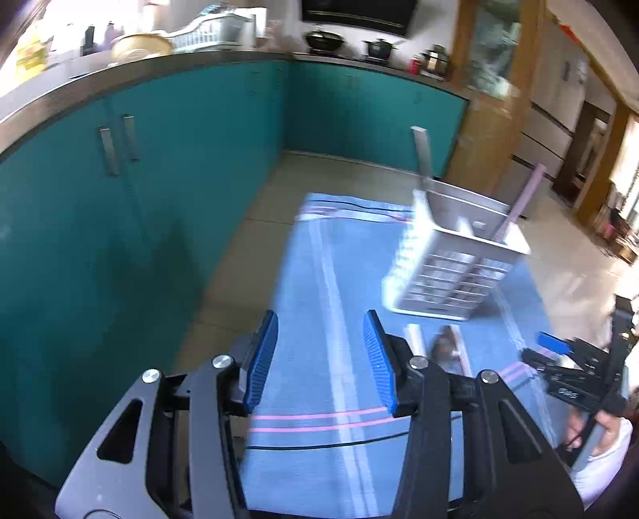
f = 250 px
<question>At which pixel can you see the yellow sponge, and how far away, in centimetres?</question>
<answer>I'd need a view that shows the yellow sponge, and this one doesn't.</answer>
<question>Any caddy in view?</question>
<answer>yes</answer>
